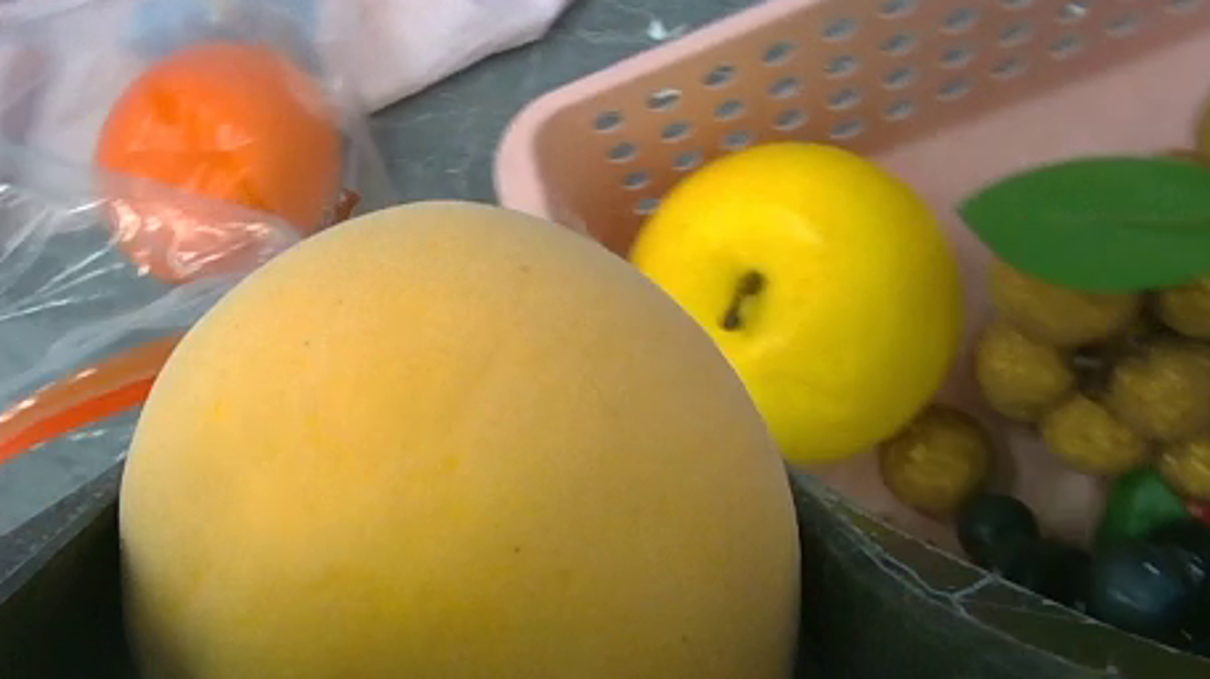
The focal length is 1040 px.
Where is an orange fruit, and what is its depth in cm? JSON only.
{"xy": [224, 120], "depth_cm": 32.9}
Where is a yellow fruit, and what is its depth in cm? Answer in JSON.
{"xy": [460, 539], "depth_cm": 9.4}
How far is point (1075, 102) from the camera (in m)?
0.29
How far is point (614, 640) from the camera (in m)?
0.09
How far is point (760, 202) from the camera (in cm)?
23.8
